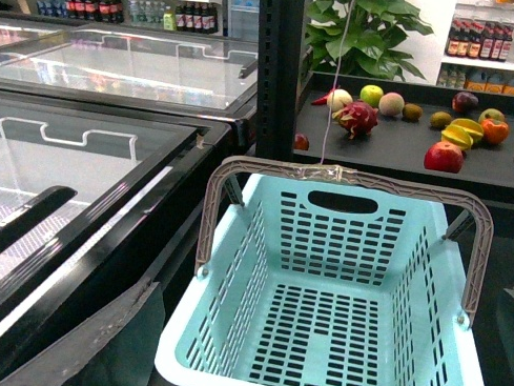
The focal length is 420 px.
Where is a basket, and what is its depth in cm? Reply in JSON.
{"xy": [428, 307], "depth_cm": 50.5}
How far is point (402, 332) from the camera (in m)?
0.590
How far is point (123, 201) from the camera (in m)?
0.657
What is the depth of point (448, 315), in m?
0.434
